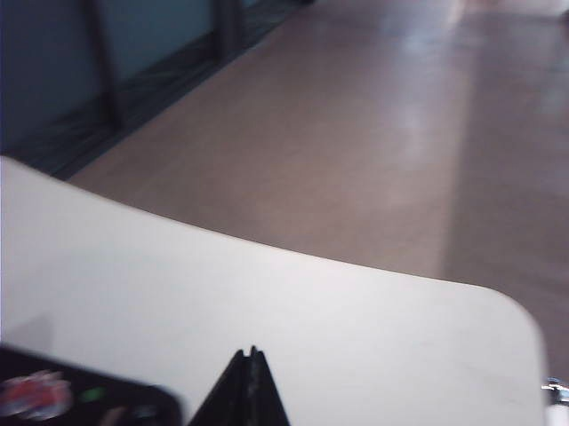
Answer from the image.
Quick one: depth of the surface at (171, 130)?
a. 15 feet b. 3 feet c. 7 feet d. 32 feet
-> c.
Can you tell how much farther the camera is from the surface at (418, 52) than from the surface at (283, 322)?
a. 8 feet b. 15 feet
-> a.
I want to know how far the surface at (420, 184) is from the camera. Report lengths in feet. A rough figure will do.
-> 6 feet
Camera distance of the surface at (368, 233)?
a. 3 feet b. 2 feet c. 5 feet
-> c.
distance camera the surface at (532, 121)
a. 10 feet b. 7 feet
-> b.
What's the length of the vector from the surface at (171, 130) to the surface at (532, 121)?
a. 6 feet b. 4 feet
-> a.
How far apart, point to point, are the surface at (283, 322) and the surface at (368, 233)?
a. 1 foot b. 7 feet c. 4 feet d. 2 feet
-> c.
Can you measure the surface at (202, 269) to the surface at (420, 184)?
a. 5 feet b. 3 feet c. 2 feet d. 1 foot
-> a.
